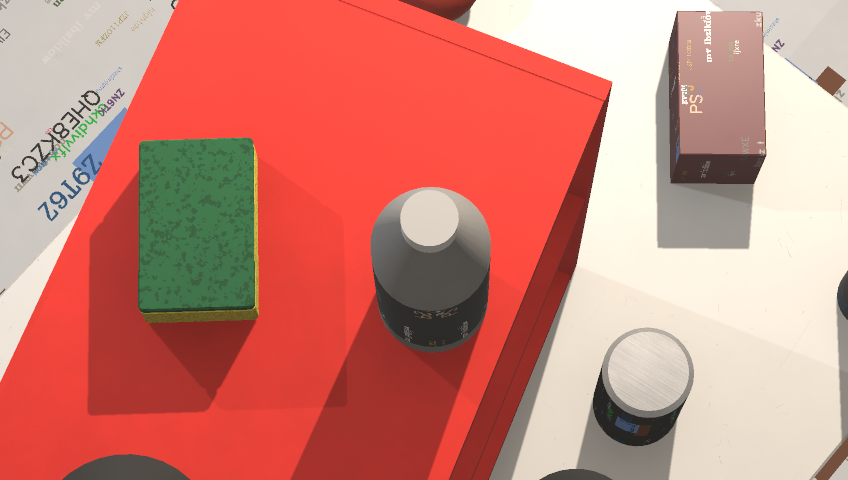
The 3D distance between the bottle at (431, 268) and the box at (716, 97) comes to two feet.
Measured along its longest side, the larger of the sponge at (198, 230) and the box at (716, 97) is the box.
